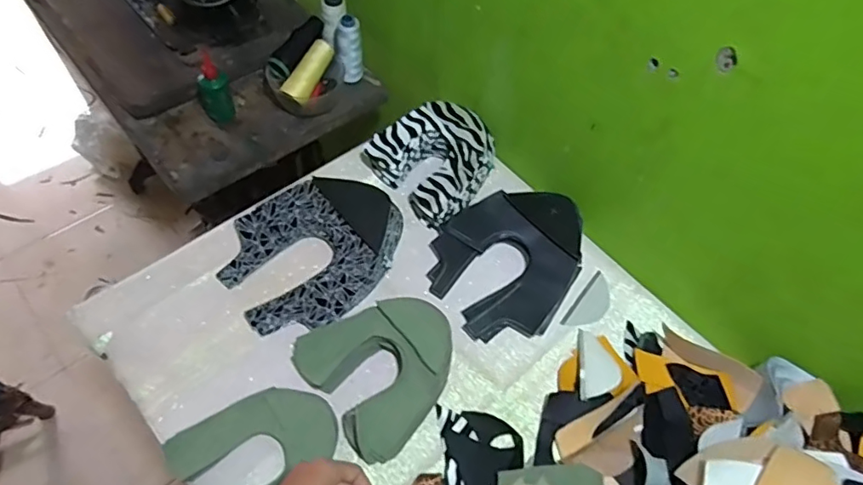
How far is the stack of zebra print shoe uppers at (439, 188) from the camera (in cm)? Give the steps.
Edge pixels: (394, 121), (473, 200)
Physical size ~ 16.8 cm
Size in pixels = sqrt((473 - 394)**2 + (200 - 121)**2) = 112 px
Focal length ~ 530 px
Depth = focal length * physical size / size in pixels = 530 * 16.8 / 112 = 79.5 cm
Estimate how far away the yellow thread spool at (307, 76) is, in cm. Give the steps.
Edge pixels: (331, 45), (290, 97)
Physical size ~ 10.8 cm
Size in pixels = sqrt((331 - 290)**2 + (97 - 45)**2) = 66 px
Depth = focal length * physical size / size in pixels = 530 * 10.8 / 66 = 86.7 cm
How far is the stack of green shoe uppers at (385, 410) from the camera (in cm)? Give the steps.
Edge pixels: (311, 330), (398, 453)
Physical size ~ 18.3 cm
Size in pixels = sqrt((398 - 311)**2 + (453 - 330)**2) = 151 px
Depth = focal length * physical size / size in pixels = 530 * 18.3 / 151 = 64.2 cm
